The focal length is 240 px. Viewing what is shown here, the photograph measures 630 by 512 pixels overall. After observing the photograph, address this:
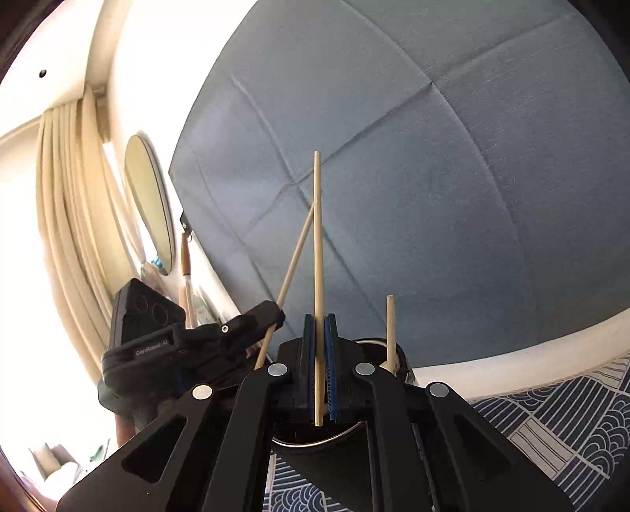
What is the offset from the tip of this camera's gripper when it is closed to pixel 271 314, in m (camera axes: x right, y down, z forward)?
(-0.030, 0.000, 0.034)

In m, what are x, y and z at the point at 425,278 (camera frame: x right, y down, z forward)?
(0.123, 0.018, 0.248)

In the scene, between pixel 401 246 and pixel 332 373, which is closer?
pixel 332 373

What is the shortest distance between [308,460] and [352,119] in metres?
0.286

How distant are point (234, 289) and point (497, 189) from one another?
1.754 feet

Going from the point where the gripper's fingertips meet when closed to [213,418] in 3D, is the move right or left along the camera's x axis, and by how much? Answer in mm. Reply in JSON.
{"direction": "left", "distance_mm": 33}

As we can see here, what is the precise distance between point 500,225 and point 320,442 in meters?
0.224

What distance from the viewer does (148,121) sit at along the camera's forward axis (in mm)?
533

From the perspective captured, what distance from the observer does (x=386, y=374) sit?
0.075 metres

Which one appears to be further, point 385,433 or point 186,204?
point 186,204

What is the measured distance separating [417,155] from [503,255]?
0.422ft

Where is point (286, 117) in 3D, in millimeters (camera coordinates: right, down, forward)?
(-36, -186, 270)

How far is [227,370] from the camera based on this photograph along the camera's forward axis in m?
0.193

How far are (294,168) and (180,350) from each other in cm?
24.9

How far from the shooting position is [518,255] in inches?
6.71

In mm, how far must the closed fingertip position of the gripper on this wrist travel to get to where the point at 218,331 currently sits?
69

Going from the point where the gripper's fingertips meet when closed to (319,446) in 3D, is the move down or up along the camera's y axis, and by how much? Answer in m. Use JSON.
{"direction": "down", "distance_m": 0.050}

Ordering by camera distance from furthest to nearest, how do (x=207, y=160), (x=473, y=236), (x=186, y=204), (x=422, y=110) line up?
(x=186, y=204) > (x=207, y=160) > (x=473, y=236) > (x=422, y=110)

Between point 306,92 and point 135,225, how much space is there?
1242mm

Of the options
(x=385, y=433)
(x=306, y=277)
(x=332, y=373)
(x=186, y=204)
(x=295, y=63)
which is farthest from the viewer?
(x=186, y=204)

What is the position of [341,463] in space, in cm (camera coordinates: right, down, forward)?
(1.3, 10.0, 8.9)

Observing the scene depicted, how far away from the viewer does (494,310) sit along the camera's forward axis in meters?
0.206

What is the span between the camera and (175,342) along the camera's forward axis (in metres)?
0.129

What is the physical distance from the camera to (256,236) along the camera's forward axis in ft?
1.316

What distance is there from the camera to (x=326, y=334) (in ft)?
0.350

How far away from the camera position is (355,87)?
0.203m

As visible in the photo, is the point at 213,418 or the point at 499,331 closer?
the point at 213,418
